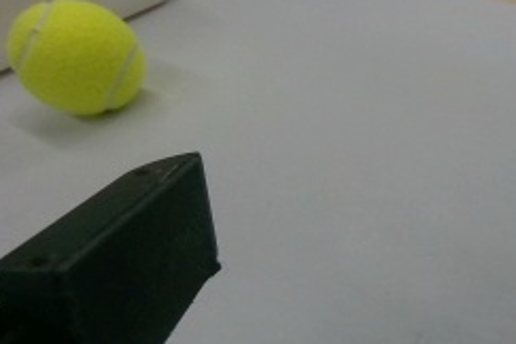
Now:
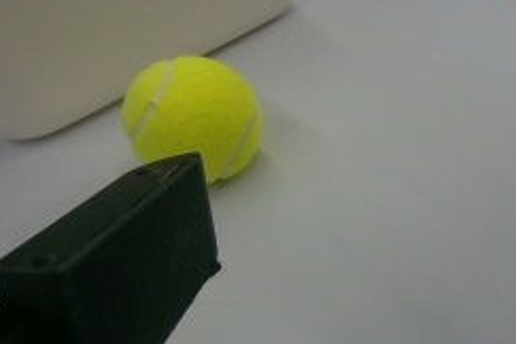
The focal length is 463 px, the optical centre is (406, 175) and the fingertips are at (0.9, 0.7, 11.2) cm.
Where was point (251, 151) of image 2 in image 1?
[136, 83]
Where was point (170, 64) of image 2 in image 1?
[49, 4]
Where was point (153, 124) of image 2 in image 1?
[37, 48]
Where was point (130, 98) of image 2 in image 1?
[14, 31]
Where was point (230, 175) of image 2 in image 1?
[118, 105]
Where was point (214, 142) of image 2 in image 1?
[96, 63]
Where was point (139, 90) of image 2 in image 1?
[21, 22]
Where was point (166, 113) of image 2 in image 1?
[49, 37]
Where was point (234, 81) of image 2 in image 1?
[113, 18]
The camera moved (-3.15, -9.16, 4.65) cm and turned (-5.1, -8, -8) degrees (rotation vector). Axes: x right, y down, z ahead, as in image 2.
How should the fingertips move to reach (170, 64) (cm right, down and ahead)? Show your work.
Same point in image 1: (49, 4)
Lens distortion: small
Corrected for the turn = (49, 4) rotated by (5.1, 8, 8) degrees = (158, -69)
Disparity in y = -69 - 64 = -133 px
Pixels from centre = -69 - 175 = -244 px
Depth = (focal length * move down - pixels from centre * move ahead) / disparity = (463 * (-9.16) - (-244) * 4.65) / (-133) = (-4241.08 - (-1134.6)) / (-133) = -3106.48 / (-133) = 23.4 cm
Right of the camera = (x - centre x) * depth / focal length = (170 - 406) * 23.4 / 463 = -11.9 cm
Down from the camera = (y - centre y) * depth / focal length = (64 - 175) * 23.4 / 463 = -5.6 cm
From the fingertips = (right, down, depth) - fingertips = (-11.9, -5.6, 23.4) - (0.9, 0.7, 11.2) = (-12.8, -6.3, 12.2) cm
Is that point where the fingertips would close? no
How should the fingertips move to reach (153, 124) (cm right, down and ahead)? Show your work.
Same point in image 1: (37, 48)
Lens distortion: small
Corrected for the turn = (37, 48) rotated by (5.1, 8, 8) degrees = (145, -27)
Disparity in y = -27 - 124 = -151 px
Pixels from centre = -27 - 175 = -202 px
Depth = (focal length * move down - pixels from centre * move ahead) / disparity = (463 * (-9.16) - (-202) * 4.65) / (-151) = (-4241.08 - (-939.3)) / (-151) = -3301.78 / (-151) = 21.9 cm
Right of the camera ~ -12.1 cm
Down from the camera ~ -2.5 cm
From the fingertips = (right, down, depth) - fingertips = (-12.1, -2.5, 21.9) - (0.9, 0.7, 11.2) = (-13.0, -3.2, 10.7) cm
Is that point where the fingertips would close? no
